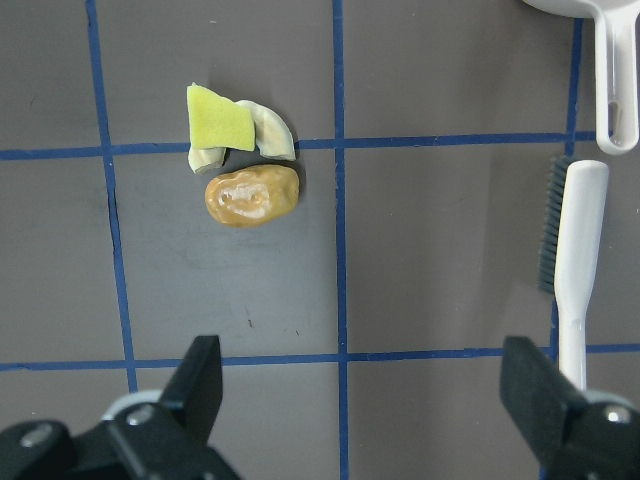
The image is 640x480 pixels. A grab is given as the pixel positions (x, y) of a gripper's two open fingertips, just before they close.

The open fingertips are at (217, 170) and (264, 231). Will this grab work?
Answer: Yes

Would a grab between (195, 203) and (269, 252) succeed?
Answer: No

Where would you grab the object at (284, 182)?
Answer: [[215, 171], [291, 220]]

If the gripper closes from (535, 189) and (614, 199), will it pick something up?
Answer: No

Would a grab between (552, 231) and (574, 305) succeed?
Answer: No

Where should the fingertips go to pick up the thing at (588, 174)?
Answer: [[528, 285], [604, 240]]

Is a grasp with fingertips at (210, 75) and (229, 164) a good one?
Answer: Yes

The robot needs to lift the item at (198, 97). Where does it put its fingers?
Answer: [[222, 159], [227, 89]]

